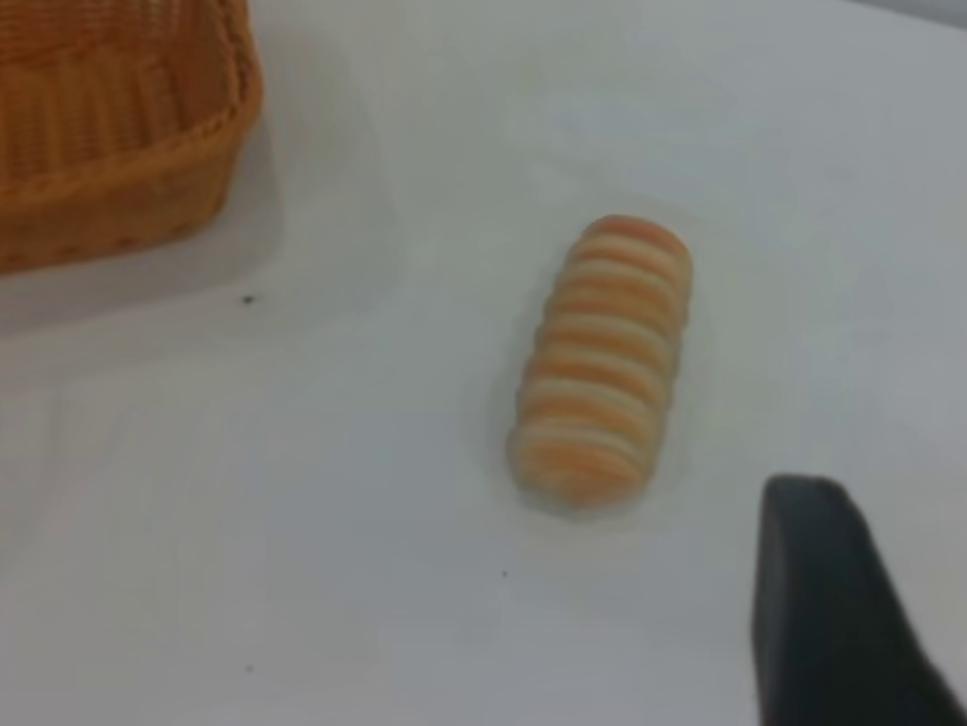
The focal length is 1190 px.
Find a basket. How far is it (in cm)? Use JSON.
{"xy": [57, 58], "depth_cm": 62.5}
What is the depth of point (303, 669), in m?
0.453
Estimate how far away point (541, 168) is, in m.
0.627
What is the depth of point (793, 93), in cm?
67.9
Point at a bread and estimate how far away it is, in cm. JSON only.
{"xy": [604, 355], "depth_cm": 50.7}
